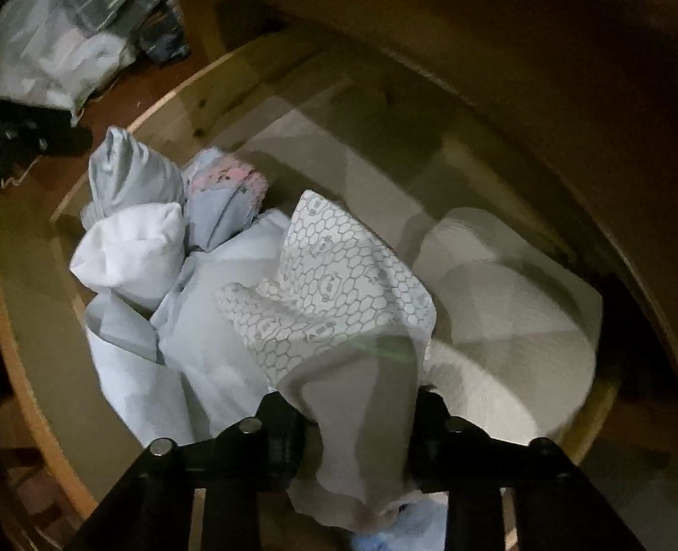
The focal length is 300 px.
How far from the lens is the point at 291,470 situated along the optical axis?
0.218 ft

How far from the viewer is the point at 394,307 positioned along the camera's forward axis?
0.330 ft

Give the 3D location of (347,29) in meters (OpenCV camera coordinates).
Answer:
(0.002, -0.091, 0.085)

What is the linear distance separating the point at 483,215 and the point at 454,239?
0.026m

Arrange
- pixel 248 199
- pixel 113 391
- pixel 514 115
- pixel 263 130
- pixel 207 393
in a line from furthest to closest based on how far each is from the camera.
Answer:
pixel 263 130 → pixel 248 199 → pixel 207 393 → pixel 113 391 → pixel 514 115

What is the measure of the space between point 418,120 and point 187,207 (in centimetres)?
19.7

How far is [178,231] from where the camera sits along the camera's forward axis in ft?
0.467

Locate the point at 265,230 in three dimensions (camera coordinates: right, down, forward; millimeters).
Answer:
(-42, -26, 170)

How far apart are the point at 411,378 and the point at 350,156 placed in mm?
193

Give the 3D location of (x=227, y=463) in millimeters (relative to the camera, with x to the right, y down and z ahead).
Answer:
(-29, 46, 62)

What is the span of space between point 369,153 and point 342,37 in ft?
0.369

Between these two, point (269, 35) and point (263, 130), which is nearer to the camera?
point (269, 35)

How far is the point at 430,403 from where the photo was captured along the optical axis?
0.292 ft

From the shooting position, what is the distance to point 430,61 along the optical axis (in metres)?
0.074

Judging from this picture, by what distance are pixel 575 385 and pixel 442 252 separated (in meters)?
0.113

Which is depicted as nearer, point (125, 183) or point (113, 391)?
point (113, 391)

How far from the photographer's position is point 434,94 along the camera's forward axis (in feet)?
0.640

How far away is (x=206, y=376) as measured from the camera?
125mm

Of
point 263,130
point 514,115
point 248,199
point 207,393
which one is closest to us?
point 514,115

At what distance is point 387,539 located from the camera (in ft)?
0.385

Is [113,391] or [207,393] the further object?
[207,393]

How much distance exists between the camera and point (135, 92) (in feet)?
2.054
